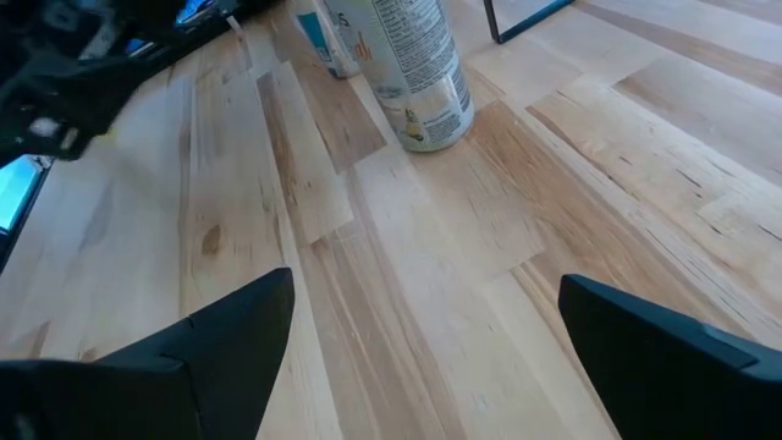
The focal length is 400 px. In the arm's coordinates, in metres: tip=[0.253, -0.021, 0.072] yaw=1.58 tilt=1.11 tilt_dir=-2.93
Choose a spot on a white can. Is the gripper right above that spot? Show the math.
White can: at (420, 61)
Going straight down, the gripper lands at: (498, 383)
Error right in the picture ≈ -0.003 m
Error up in the picture ≈ 0.149 m
Picture right, in the arm's axes = (cos(yaw), sin(yaw)) = (cos(1.58), sin(1.58)) = (-0.009, 1.000)
Picture up, in the arm's axes = (-sin(yaw), cos(yaw)) = (-1.000, -0.009)
Move = error right * picture right + error up * picture up = -0.003 * (-0.009, 1.000) + 0.149 * (-1.000, -0.009) = (-0.149, -0.004) m
Goal = tip + move = (0.253, -0.021) + (-0.149, -0.004) = (0.104, -0.025) m
Distance to move = sqrt((-0.149)^2 + (-0.004)^2) = 0.149 m
Lined up (within 0.02 m)? 0.149 >= 0.02, so no
